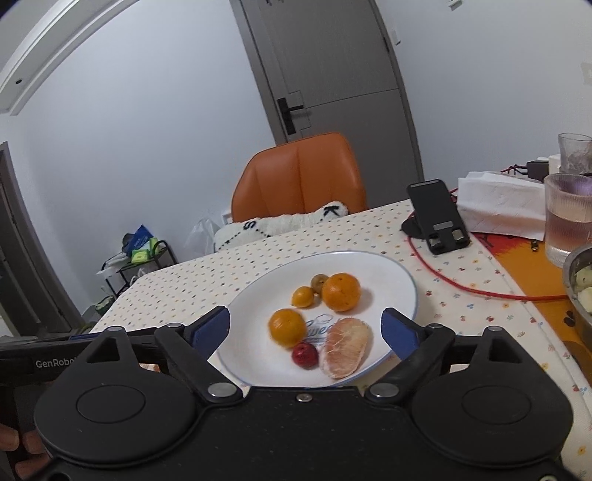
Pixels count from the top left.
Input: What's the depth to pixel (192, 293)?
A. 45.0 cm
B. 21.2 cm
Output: A.
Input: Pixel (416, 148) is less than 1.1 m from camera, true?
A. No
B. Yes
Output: A.
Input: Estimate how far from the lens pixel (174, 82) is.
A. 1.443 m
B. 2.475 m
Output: A.
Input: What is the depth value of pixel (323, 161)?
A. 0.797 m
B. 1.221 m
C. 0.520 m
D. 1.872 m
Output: A.
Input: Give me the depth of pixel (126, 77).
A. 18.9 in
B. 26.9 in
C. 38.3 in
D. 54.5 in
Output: D.
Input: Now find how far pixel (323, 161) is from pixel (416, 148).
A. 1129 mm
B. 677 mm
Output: A.
